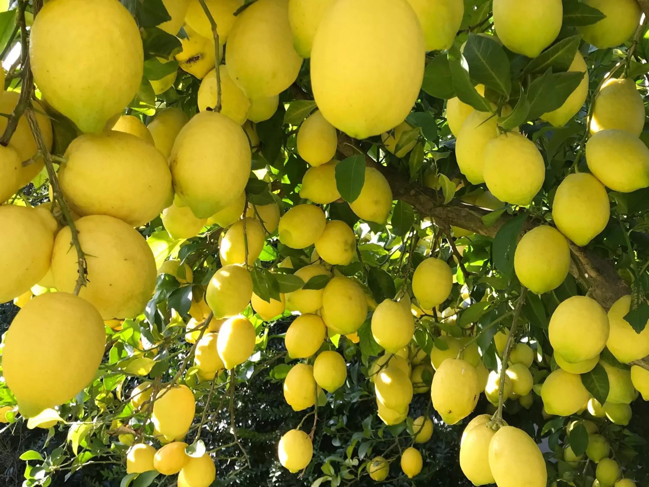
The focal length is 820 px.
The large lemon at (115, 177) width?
About 8.0 centimeters.
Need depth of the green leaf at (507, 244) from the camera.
96.6 centimeters.
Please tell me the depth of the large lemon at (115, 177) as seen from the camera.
Looks like 65.4 centimeters.
